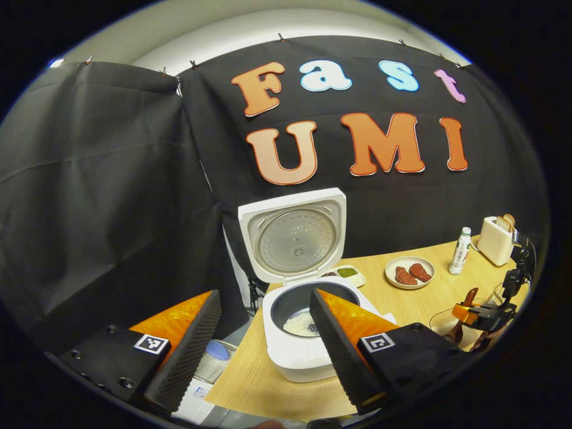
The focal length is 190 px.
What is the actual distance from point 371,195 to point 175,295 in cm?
94.1

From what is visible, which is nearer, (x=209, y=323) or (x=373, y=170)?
(x=209, y=323)

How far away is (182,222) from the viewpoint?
735 millimetres

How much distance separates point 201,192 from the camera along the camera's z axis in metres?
0.899

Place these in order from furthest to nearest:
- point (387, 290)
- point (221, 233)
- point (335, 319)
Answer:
point (221, 233)
point (387, 290)
point (335, 319)

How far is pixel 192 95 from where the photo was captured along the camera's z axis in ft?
2.660

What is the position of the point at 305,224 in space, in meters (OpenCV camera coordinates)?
(0.045, 0.027, 0.427)

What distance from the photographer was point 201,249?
2.708 ft

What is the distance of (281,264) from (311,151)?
558mm

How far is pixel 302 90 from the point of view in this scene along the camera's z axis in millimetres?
679

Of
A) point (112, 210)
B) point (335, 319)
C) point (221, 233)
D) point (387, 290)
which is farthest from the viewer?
point (221, 233)

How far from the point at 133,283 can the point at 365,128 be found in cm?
108.7

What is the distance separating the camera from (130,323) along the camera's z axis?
14.56 inches

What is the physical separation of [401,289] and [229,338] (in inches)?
47.08

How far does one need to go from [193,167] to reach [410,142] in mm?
1033

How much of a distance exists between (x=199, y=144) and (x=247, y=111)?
33.6cm

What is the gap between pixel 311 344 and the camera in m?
0.267

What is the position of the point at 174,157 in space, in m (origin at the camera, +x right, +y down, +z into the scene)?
(-0.510, -0.310, 0.736)

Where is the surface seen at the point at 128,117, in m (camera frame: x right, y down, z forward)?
(-0.635, -0.476, 0.482)

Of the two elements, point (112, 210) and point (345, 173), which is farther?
point (345, 173)

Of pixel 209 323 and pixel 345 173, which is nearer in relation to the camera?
pixel 209 323

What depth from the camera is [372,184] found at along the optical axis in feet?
2.427

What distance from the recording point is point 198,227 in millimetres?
833
